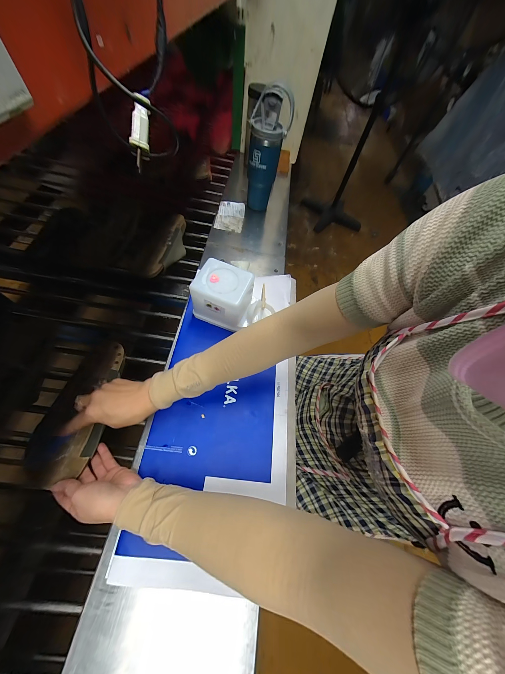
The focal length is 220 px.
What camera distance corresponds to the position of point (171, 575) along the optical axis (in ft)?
1.01

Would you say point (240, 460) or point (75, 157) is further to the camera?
point (75, 157)

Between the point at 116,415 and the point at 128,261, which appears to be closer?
the point at 116,415

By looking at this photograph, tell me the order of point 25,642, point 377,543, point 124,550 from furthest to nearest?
point 25,642, point 124,550, point 377,543

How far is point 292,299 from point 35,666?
3.039 ft

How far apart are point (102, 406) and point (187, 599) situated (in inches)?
11.58

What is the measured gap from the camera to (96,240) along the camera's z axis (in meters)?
0.62

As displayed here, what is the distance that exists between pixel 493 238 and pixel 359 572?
274 millimetres

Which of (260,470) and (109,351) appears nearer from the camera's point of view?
(260,470)

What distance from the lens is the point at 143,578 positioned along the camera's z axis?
0.30 metres

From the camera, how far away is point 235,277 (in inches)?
17.68

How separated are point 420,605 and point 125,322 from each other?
0.86 m

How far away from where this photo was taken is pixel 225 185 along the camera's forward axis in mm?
871

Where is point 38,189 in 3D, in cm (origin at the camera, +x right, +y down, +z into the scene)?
(-74.2, -50.9, 75.0)

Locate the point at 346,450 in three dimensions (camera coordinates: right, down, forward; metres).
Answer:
(0.154, 0.185, 0.354)

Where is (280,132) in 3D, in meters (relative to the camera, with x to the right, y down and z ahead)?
(0.074, -0.543, 0.576)

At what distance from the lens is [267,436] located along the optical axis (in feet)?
1.32

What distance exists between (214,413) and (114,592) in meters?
0.26

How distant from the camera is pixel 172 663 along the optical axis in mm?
278

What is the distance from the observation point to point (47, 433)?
36.3 centimetres

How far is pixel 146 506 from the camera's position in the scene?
279 mm

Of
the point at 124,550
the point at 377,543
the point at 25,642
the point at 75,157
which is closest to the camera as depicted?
the point at 377,543

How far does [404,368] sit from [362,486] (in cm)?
23.8
